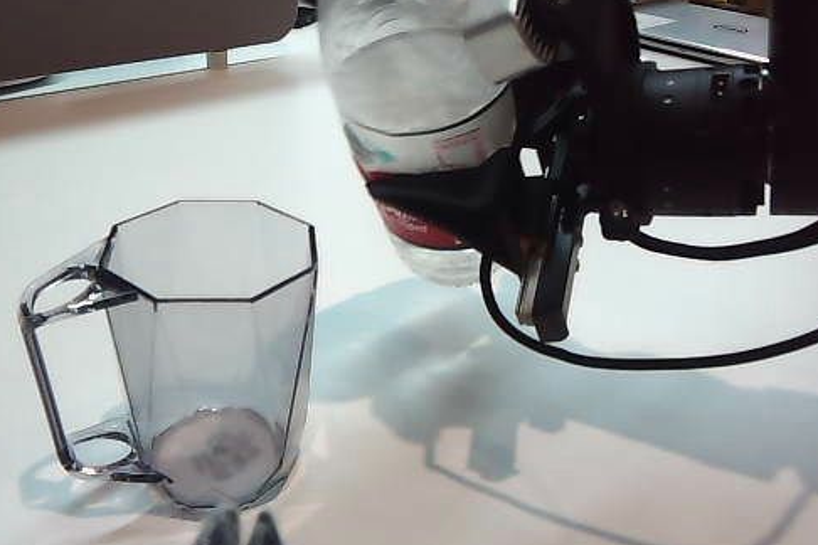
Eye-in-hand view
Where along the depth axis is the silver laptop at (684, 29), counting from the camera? ~99.5 centimeters
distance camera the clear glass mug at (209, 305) ~25.3 centimeters
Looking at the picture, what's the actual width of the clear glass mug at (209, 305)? ~9.9 centimeters
